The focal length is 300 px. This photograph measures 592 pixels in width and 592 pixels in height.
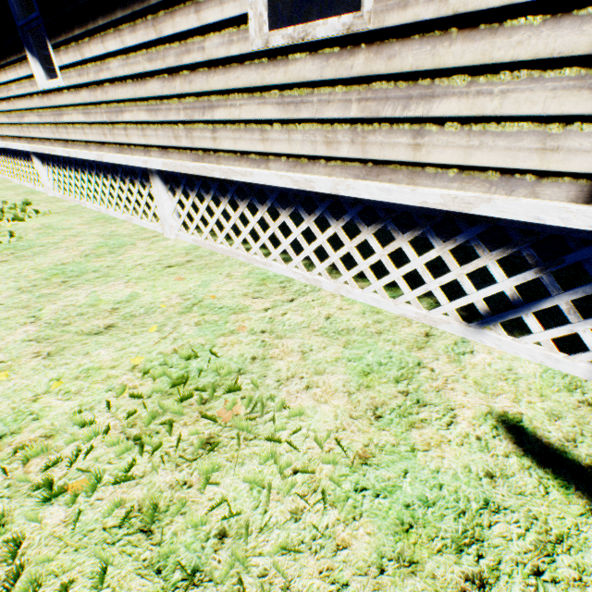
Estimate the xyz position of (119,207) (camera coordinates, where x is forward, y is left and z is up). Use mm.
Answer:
(6027, 3588, 1799)

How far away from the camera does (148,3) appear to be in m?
2.84

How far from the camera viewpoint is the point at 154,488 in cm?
138

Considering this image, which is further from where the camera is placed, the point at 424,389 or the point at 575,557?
the point at 424,389

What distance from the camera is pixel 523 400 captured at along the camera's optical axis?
181 cm

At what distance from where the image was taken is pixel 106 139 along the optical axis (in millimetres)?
4352

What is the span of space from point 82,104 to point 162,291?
3578 mm

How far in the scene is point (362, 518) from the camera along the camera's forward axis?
50.3 inches

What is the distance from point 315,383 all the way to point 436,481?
0.82m

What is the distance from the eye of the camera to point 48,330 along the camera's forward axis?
2.45 metres

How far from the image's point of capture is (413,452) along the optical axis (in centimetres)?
153

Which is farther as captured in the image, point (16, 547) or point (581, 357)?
point (581, 357)

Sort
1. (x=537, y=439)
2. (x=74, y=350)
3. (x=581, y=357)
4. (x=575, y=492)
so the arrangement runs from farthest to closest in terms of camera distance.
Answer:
(x=74, y=350) > (x=581, y=357) > (x=537, y=439) > (x=575, y=492)

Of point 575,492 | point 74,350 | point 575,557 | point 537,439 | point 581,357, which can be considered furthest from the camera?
point 74,350

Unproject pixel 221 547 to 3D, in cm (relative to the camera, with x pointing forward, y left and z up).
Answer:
(119, 30, -101)

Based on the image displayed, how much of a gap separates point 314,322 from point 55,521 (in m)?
1.89

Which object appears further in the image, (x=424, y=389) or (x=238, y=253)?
(x=238, y=253)

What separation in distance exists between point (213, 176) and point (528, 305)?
299cm

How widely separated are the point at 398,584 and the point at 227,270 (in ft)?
9.67

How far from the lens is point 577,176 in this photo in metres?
1.55

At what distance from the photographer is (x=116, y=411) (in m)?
1.76

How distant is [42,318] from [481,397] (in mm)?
3493

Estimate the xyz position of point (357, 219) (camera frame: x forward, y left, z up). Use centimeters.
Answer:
(253, -53, 65)
